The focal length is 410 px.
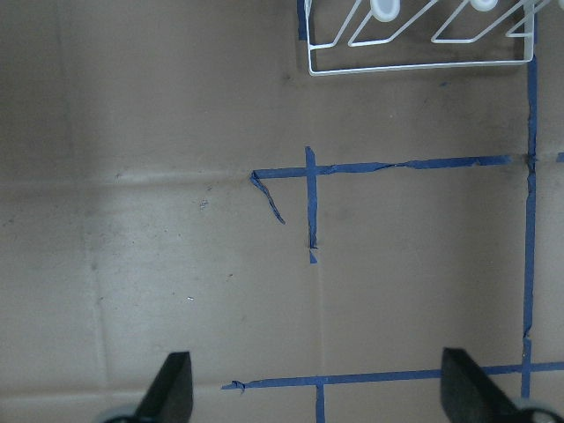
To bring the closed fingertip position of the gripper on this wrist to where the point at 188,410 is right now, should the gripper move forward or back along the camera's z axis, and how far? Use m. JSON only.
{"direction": "back", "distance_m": 0.020}

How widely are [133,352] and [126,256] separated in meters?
0.111

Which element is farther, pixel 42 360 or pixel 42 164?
pixel 42 360

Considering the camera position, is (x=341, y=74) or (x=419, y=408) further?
(x=419, y=408)

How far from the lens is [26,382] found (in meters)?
0.471

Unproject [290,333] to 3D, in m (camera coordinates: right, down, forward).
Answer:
(0.007, 0.138, 0.465)

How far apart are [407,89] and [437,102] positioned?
0.115 feet

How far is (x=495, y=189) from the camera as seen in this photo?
44.4 centimetres

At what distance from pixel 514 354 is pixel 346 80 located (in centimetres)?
36.4

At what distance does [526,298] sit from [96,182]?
0.493m

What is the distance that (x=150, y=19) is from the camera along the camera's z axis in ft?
1.376

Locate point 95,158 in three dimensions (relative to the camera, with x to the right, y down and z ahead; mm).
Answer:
(-201, -57, 437)

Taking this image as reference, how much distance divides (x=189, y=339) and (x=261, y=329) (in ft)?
0.269

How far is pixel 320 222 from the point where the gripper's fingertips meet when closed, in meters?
0.293

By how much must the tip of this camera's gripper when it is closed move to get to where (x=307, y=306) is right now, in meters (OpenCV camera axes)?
(0.015, 0.049, 0.300)

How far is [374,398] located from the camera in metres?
0.475

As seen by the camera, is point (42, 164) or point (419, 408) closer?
point (42, 164)

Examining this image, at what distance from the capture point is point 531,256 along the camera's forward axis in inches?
17.89

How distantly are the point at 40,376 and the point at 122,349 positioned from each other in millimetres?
104

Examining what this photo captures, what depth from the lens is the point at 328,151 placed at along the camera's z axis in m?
0.438

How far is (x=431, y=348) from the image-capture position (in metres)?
0.468

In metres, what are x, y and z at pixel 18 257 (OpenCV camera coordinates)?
(-0.293, 0.051, 0.451)

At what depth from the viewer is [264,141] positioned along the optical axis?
43.6 centimetres

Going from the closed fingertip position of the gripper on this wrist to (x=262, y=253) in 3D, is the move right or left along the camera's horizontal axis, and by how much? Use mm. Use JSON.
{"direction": "left", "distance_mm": 36}

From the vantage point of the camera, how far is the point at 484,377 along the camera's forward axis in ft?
0.401
